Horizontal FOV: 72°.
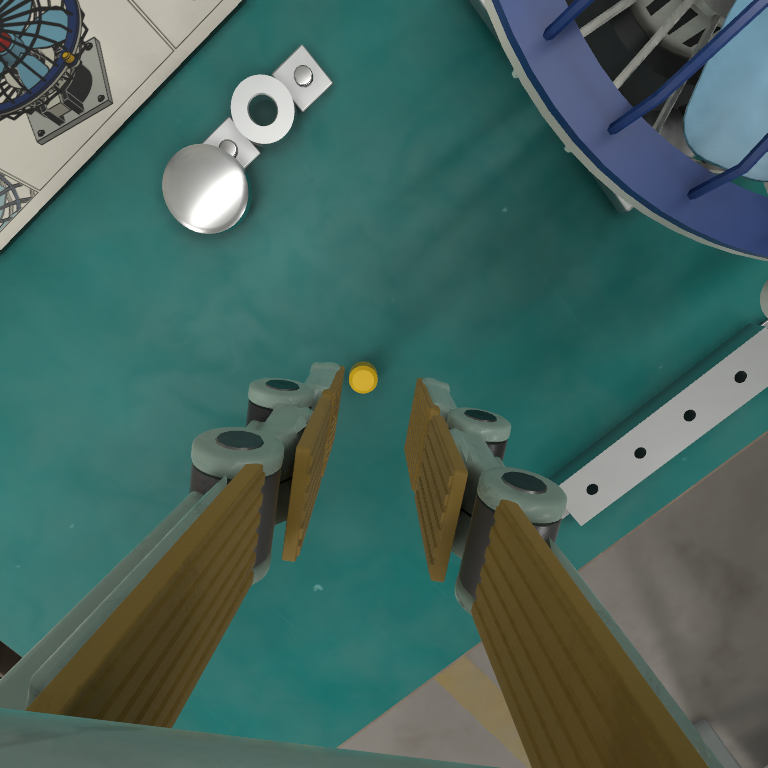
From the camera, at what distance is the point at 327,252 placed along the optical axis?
0.300 meters

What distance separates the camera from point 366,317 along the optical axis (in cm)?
31.0

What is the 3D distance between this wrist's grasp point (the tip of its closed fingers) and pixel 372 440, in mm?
131

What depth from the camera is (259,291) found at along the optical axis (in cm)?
30.4

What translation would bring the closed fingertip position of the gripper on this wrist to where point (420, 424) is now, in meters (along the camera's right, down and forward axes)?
(0.017, -0.002, -0.007)

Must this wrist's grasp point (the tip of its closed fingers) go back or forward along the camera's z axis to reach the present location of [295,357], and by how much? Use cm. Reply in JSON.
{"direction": "forward", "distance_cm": 11.5}

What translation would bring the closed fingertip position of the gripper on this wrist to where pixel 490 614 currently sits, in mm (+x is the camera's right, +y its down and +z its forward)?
(27, 34, -84)

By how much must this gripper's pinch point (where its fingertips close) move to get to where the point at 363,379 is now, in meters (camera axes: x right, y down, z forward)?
(-0.008, -0.019, 0.094)

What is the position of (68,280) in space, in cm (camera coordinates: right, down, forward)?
(-17.7, -5.8, 29.8)

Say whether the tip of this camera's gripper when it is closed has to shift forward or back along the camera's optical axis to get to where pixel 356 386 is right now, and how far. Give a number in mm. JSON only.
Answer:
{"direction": "forward", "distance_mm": 95}

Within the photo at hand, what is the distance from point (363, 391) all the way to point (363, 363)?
1.6 centimetres

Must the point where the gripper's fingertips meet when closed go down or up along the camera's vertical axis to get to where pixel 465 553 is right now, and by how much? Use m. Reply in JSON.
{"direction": "down", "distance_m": 0.026}

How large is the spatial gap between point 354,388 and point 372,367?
1.6cm

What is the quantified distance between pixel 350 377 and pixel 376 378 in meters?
0.014

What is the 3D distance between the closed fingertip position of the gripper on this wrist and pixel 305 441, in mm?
68

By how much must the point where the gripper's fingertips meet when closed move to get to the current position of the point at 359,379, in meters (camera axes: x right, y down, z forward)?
(-0.010, -0.019, 0.094)

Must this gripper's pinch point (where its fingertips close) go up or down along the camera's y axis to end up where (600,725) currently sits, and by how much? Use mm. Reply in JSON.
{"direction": "down", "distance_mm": 31}

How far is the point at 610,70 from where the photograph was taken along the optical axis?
251mm

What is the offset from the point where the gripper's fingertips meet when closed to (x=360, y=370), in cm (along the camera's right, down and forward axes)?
(-0.9, -2.4, 9.2)

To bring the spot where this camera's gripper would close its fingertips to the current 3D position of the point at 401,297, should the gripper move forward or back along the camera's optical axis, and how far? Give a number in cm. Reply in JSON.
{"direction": "forward", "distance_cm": 10.8}
